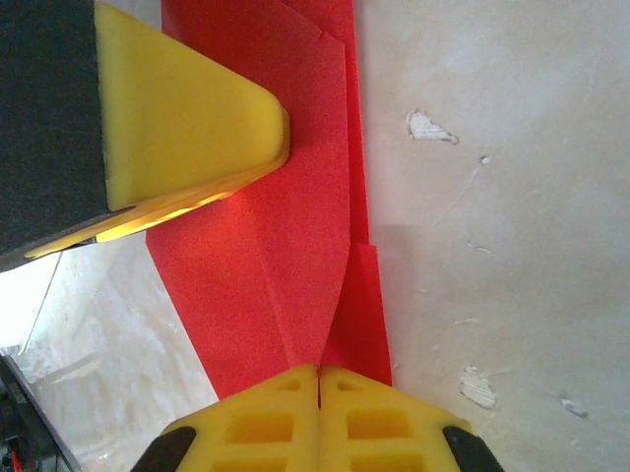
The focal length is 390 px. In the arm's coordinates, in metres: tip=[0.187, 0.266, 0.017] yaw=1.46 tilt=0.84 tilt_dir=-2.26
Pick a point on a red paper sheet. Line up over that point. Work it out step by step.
Red paper sheet: pixel (261, 265)
Going straight down, the gripper lands at: (342, 375)
Error right in the picture ≈ -0.025 m
Error up in the picture ≈ 0.027 m
Picture right, in the arm's axes = (cos(yaw), sin(yaw)) = (cos(1.46), sin(1.46)) = (0.111, 0.994)
Picture up, in the arm's axes = (-sin(yaw), cos(yaw)) = (-0.994, 0.111)
Move = error right · picture right + error up · picture up = -0.025 · (0.111, 0.994) + 0.027 · (-0.994, 0.111) = (-0.030, -0.022) m
New position = tip + move = (0.187, 0.266) + (-0.030, -0.022) = (0.157, 0.244) m
Length of the move = √((-0.030)² + (-0.022)²) = 0.037 m
Lined up before moving (within 0.02 m)? 0.037 ≥ 0.02, so no
